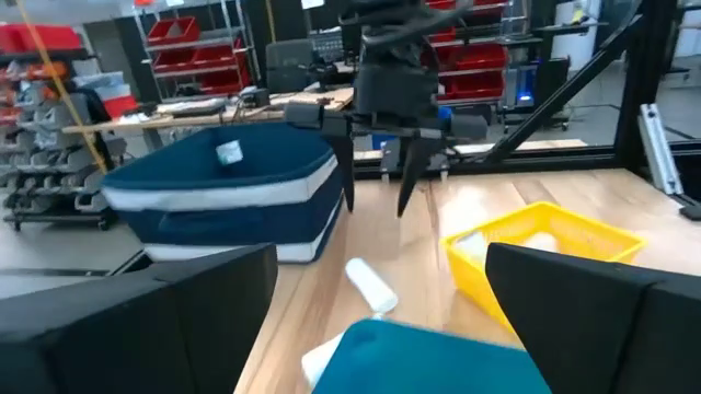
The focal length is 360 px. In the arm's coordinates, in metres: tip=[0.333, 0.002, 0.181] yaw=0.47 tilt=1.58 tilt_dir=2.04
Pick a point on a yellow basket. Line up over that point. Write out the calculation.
Yellow basket: pixel (587, 239)
Going straight down, the gripper lands: below the image
Offset right in the image ≈ 0.214 m
Offset up in the image ≈ 0.229 m
Image right, in the arm's axes = (cos(yaw), sin(yaw)) = (cos(0.47), sin(0.47)) = (0.892, 0.453)
Image up, in the arm's axes = (-sin(yaw), cos(yaw)) = (-0.453, 0.892)
Move = offset right × image right + offset up × image up = 0.214 × (0.892, 0.453) + 0.229 × (-0.453, 0.892) = (0.087, 0.301) m
New position = tip + move = (0.333, 0.002) + (0.087, 0.301) = (0.420, 0.303) m
Distance to move = √(0.087² + 0.301²) = 0.313 m
Lined up before the move (within 0.02 m)? 0.313 ≥ 0.02, so no
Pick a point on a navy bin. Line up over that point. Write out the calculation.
Navy bin: pixel (200, 207)
Going straight down, the gripper lands: below the image
Offset right in the image ≈ -0.189 m
Offset up in the image ≈ 0.271 m
Image right, in the arm's axes = (cos(yaw), sin(yaw)) = (cos(0.47), sin(0.47)) = (0.892, 0.453)
Image up, in the arm's axes = (-sin(yaw), cos(yaw)) = (-0.453, 0.892)
Move = offset right × image right + offset up × image up = -0.189 × (0.892, 0.453) + 0.271 × (-0.453, 0.892) = (-0.291, 0.156) m
New position = tip + move = (0.333, 0.002) + (-0.291, 0.156) = (0.042, 0.158) m
Distance to move = √((-0.291)² + 0.156²) = 0.330 m
Lined up before the move (within 0.02 m)? 0.330 ≥ 0.02, so no
